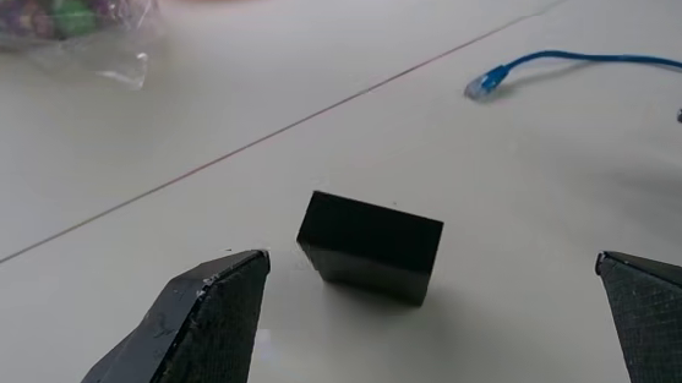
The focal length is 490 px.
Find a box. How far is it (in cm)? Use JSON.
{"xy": [371, 245], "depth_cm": 13.9}
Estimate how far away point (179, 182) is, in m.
0.20
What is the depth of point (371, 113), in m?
0.26
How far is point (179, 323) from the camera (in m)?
0.07
